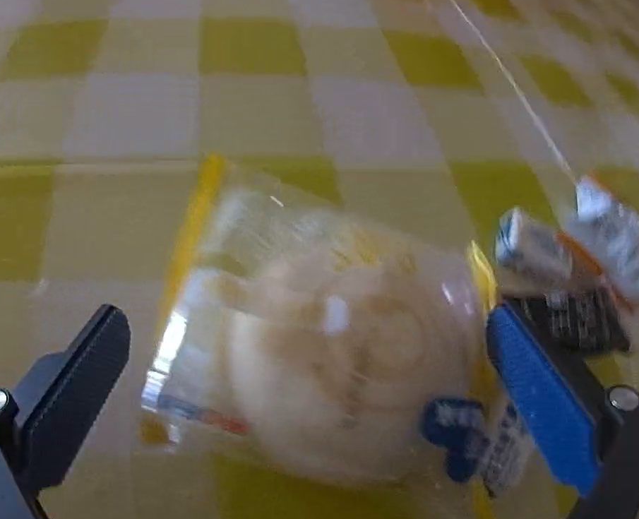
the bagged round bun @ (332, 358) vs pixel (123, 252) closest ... The bagged round bun @ (332, 358).
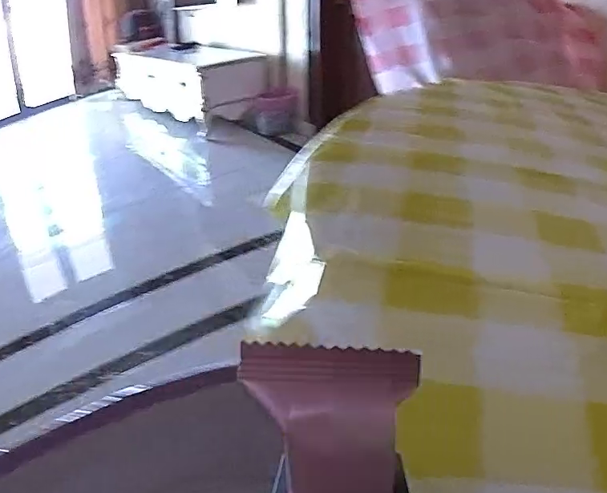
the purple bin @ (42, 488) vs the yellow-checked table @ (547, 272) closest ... The purple bin.
